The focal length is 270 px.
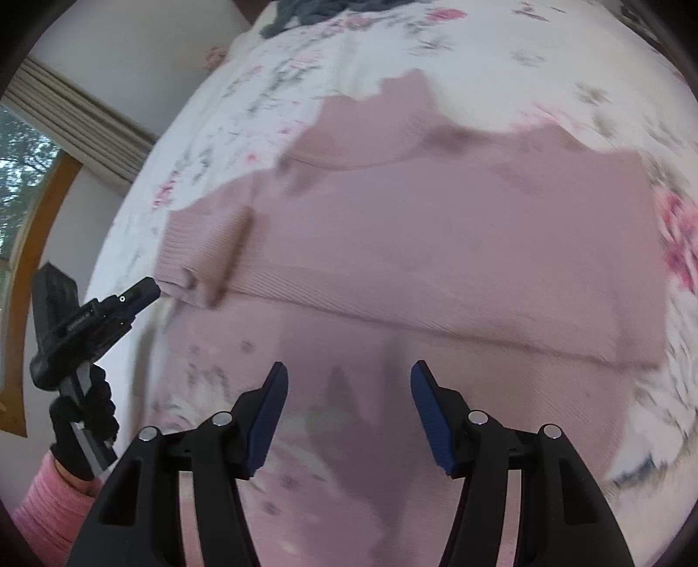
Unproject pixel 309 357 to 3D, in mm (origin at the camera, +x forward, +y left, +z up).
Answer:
(190, 29, -45)

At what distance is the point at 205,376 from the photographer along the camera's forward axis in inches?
9.15

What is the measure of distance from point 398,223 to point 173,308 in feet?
0.965

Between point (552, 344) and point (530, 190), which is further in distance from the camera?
point (530, 190)

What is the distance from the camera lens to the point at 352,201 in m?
0.224

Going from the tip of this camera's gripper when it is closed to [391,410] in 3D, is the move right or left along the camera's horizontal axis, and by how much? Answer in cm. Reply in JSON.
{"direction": "right", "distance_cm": 2.4}

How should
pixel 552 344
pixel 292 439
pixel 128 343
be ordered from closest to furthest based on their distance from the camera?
pixel 552 344, pixel 292 439, pixel 128 343

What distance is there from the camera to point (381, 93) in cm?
26.4

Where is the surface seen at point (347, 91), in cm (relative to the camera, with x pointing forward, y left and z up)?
(29.9, 0.2, 29.0)

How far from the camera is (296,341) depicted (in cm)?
20.1

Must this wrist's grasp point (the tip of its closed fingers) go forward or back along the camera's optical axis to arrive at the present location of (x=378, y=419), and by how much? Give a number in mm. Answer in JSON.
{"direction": "forward", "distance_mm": 22}

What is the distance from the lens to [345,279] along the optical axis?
7.86 inches

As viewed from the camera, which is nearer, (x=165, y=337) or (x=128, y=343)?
(x=165, y=337)

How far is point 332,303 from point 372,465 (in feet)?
0.383

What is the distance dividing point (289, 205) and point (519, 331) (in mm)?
236

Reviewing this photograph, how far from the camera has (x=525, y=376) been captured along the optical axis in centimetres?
11.9

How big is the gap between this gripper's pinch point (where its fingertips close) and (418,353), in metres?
0.049

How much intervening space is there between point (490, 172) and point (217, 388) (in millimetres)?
300

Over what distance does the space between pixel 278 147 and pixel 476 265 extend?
29.9cm

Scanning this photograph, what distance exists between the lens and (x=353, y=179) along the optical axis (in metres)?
0.233

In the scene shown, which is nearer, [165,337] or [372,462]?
[372,462]

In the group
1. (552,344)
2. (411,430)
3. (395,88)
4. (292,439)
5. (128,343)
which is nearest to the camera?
(552,344)

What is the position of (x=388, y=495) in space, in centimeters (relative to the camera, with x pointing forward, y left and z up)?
(12.8, -2.4, -12.1)

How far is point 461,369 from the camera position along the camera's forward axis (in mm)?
140

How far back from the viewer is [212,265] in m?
0.282

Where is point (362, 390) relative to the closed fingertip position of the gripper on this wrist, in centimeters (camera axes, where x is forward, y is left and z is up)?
(3.4, -0.7, -2.3)
